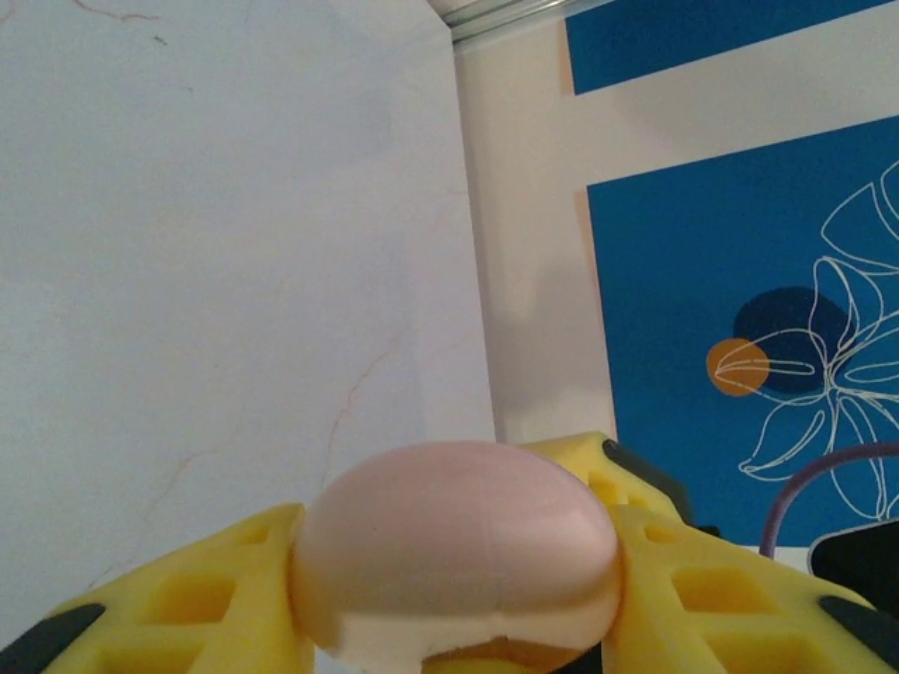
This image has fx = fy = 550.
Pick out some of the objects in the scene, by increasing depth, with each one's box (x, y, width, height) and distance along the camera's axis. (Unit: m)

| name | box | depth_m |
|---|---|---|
| plain blue panel | [589, 118, 310, 427] | 0.614 |
| plain blue panel | [566, 0, 322, 94] | 0.643 |

